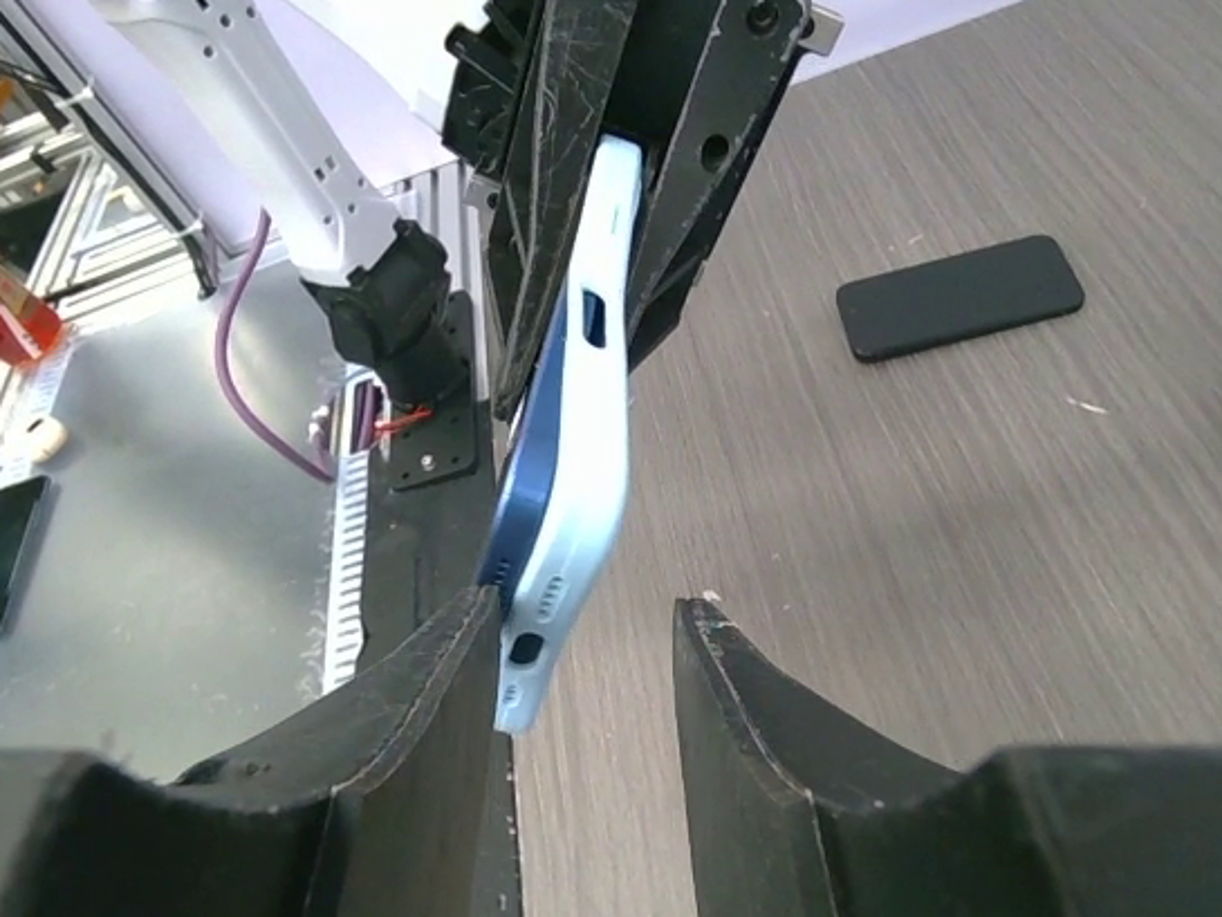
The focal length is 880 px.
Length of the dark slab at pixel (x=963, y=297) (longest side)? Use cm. It's about 14.7 cm long.
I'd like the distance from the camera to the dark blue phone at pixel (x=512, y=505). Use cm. It's roughly 14.4 cm from the lens.
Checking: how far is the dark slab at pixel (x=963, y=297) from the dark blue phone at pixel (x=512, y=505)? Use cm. About 52.0 cm, straight-line.
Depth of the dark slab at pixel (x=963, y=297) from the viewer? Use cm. It's about 57.6 cm away.
